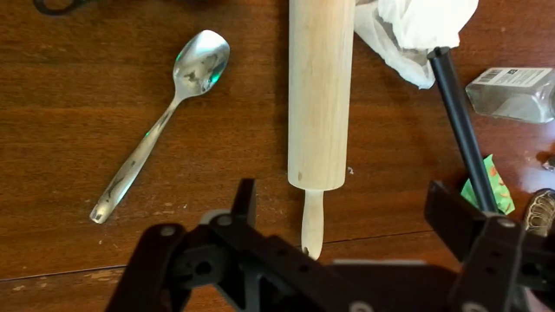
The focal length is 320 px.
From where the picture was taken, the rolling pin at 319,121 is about 11.0 inches away.
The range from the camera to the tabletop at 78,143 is 11.2 inches.
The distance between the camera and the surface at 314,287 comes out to 3.0 inches.
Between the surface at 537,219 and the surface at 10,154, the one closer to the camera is the surface at 10,154.
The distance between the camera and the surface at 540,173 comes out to 17.8 inches.
